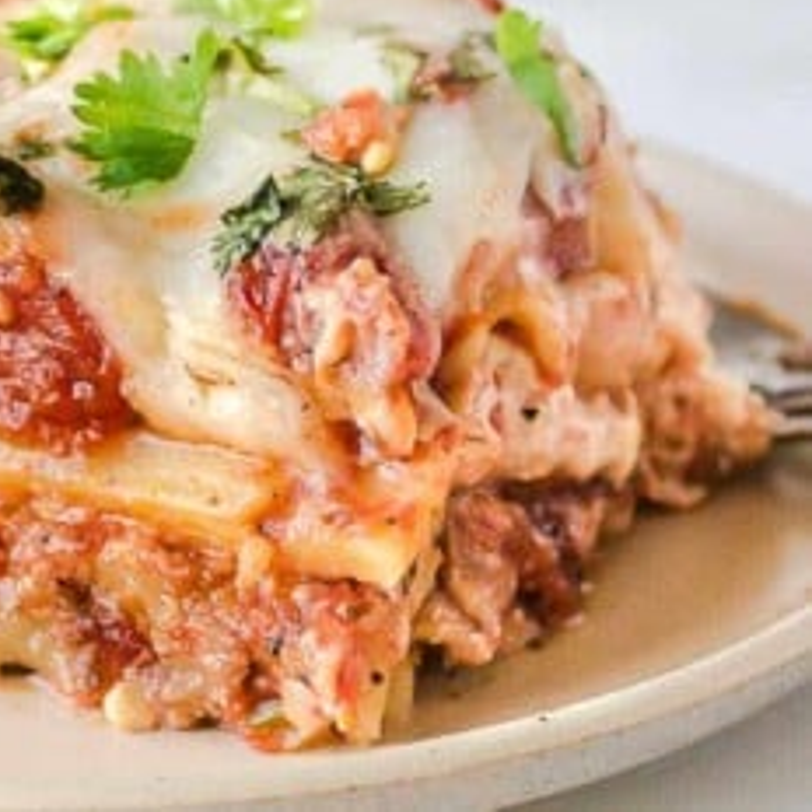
The segment joining the fresh parsley garnish at 306,208 and the slice of lasagna at 64,288 has a length of 2.2 cm.
The segment joining the surface at 78,57 and the surface at 365,491 has a length of 5.3 cm.
The segment joining the surface at 29,446 and the surface at 407,537 has a length of 3.6 cm.
The fresh parsley garnish at 306,208 appears at a camera distance of 41.7 cm.
The slice of lasagna at 64,288 has a depth from the camera of 42.5 cm.
Seen from the camera, the surface at 78,57 lies at a depth of 44.6 cm.
